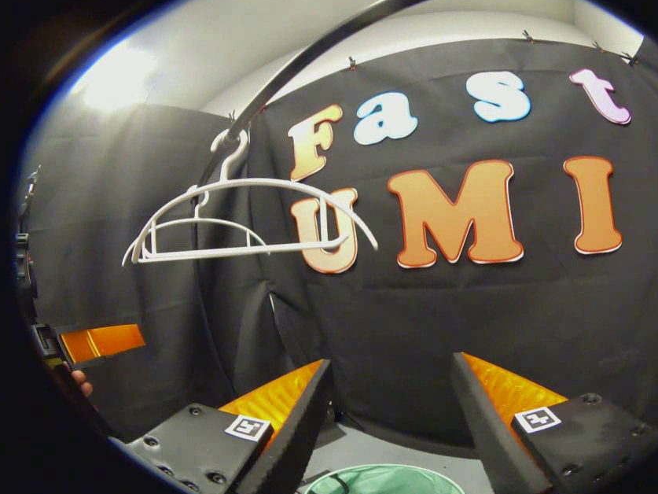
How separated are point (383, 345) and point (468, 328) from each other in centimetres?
31.8

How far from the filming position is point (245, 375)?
955 mm

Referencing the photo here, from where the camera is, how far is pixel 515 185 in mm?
518

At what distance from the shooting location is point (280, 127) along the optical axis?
1140 millimetres

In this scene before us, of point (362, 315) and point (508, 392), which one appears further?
point (362, 315)

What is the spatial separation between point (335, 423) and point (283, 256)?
40.97 inches

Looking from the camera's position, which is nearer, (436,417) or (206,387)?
(436,417)

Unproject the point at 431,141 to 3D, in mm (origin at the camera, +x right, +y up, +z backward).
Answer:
(298, 373, -664)

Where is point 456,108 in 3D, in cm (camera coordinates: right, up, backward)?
(36.5, 50.4, -59.8)

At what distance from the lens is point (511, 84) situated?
463 mm

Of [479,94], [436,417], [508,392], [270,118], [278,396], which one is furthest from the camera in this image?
[270,118]

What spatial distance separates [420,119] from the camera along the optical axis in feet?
2.235

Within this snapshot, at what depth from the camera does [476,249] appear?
0.604 metres

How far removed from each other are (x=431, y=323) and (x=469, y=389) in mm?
680

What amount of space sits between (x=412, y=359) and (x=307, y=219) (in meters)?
0.713

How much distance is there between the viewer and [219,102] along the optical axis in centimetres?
189.8

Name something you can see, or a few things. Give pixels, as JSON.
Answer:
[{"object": "black rail", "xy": [351, 31]}, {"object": "mint-green laundry hamper", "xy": [391, 488]}]

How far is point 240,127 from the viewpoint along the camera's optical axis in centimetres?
30.4
